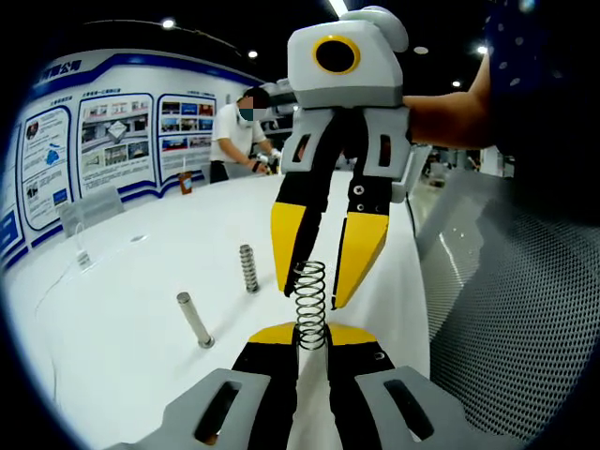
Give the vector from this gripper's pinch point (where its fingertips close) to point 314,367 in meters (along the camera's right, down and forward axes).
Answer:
(0.003, 0.052, 0.018)

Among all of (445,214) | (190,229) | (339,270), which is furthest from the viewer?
(190,229)

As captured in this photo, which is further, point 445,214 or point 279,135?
point 279,135

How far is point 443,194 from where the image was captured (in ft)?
1.03

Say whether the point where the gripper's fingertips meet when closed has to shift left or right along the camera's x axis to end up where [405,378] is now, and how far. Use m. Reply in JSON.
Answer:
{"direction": "right", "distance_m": 0.030}

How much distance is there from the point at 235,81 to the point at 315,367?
3552mm

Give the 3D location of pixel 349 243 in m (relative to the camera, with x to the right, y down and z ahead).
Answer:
(0.020, 0.006, 0.089)

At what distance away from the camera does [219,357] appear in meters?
0.14

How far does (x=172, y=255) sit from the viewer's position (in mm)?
304

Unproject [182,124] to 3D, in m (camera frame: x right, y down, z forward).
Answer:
(-1.547, -1.328, 1.866)

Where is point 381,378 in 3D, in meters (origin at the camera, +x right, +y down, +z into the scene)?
(0.026, 0.051, 0.051)

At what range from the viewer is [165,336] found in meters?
0.14

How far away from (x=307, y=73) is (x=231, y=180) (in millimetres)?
1366

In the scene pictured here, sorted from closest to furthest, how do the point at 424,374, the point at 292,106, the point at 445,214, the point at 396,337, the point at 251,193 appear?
the point at 424,374 < the point at 396,337 < the point at 445,214 < the point at 251,193 < the point at 292,106

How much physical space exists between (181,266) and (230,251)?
0.09 metres

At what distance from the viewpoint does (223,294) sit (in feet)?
0.71

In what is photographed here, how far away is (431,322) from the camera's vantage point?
7.94 inches

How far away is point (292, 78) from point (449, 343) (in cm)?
26.8

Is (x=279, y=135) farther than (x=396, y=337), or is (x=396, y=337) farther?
(x=279, y=135)

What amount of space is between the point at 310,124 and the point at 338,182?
90.1 centimetres

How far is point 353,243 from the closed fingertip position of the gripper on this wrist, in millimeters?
62

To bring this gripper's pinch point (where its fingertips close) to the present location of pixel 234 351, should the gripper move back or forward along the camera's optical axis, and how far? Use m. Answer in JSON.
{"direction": "forward", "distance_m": 0.029}

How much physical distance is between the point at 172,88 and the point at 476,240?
284.7 centimetres

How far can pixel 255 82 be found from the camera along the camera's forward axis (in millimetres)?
2771

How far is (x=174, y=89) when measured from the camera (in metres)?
1.55

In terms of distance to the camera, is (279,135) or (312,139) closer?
(312,139)

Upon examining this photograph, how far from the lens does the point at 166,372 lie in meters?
0.11
